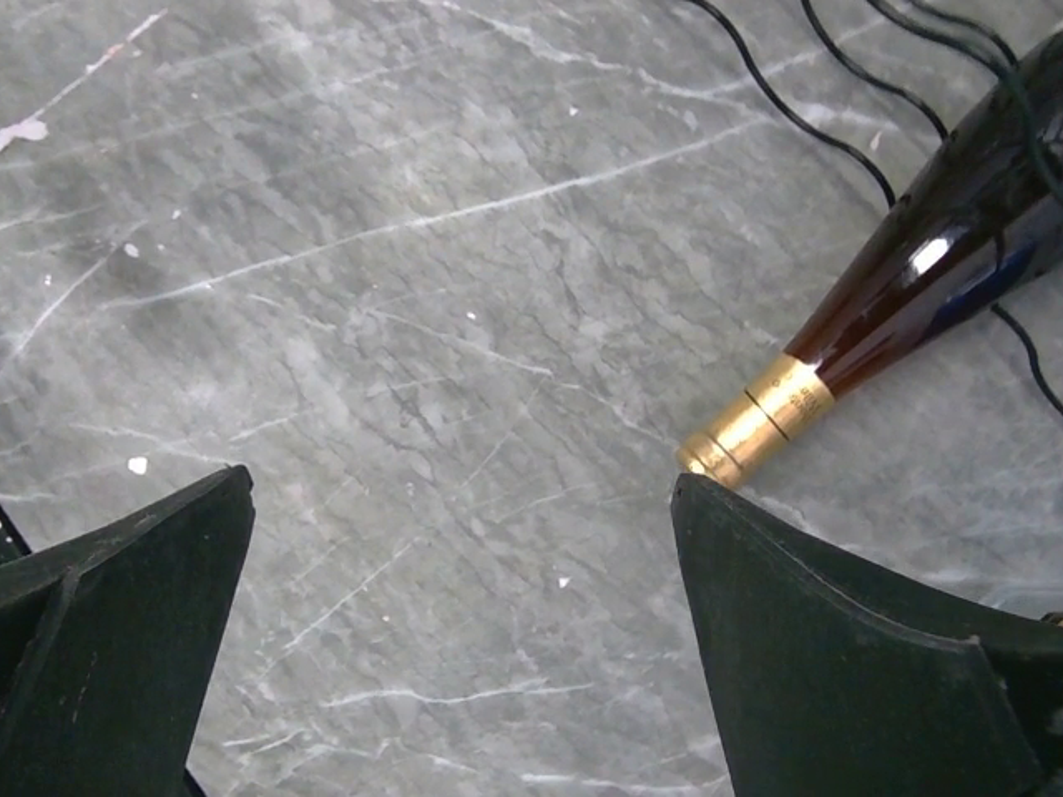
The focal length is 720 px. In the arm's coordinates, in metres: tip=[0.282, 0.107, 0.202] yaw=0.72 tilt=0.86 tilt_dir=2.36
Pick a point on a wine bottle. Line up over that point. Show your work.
Wine bottle: at (979, 228)
Spot straight below the gripper: (507, 427)
Gap right in the image ~ 0.183 m
Gap up in the image ~ 0.081 m
Image right, in the arm's axes = (cos(yaw), sin(yaw)) = (cos(0.72), sin(0.72)) = (0.752, 0.659)
Image up, in the arm's axes = (-sin(yaw), cos(yaw)) = (-0.659, 0.752)
Move = gap right * image right + gap up * image up = 0.183 * (0.752, 0.659) + 0.081 * (-0.659, 0.752) = (0.084, 0.182) m
New position = tip + move = (0.282, 0.107) + (0.084, 0.182) = (0.366, 0.289) m
Length of the move = sqrt(0.084**2 + 0.182**2) = 0.200 m
Lined up before moving (within 0.02 m)? 0.200 >= 0.02, so no
